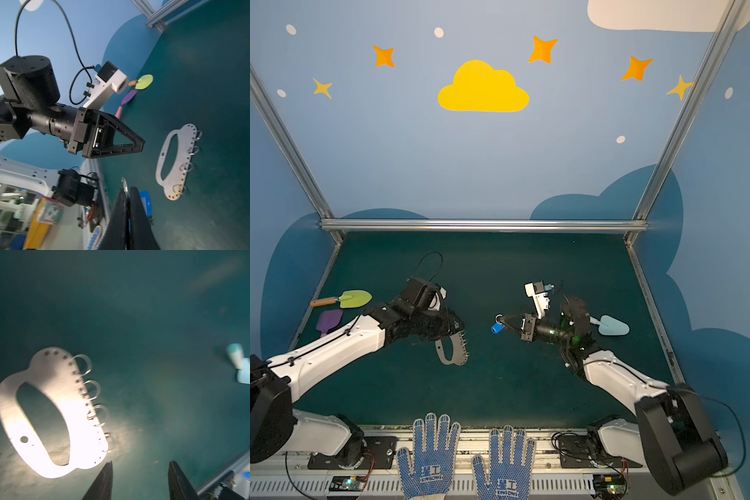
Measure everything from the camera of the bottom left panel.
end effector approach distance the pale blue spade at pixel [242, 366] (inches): 13
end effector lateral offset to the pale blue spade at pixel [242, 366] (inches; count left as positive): -12
